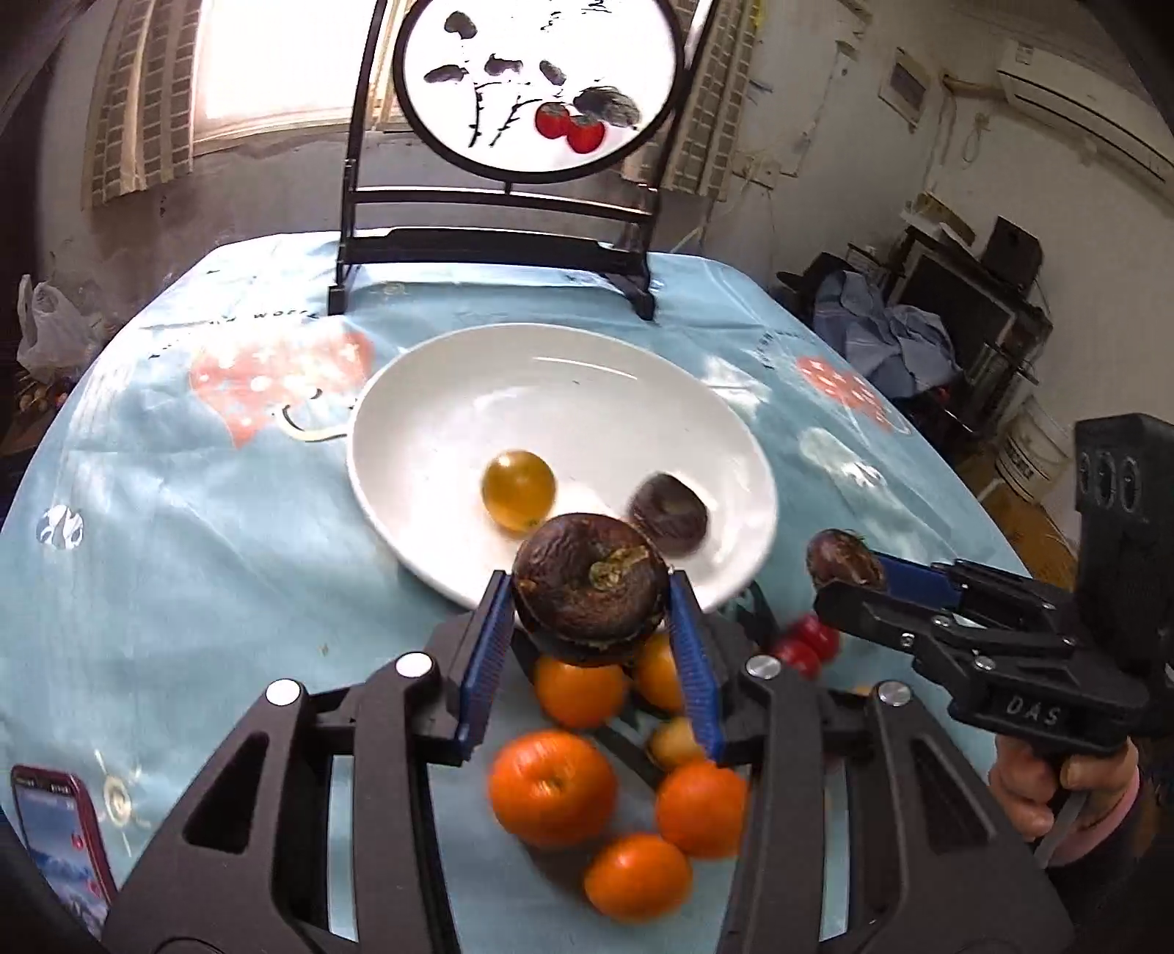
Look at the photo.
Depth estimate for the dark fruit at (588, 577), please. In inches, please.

About 4.3 in.

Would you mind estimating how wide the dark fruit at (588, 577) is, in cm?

That'd be about 3.9 cm.

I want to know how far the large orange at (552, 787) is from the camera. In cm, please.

About 12.0 cm from the camera.

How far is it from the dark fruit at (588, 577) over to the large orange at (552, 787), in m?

0.079 m or so.

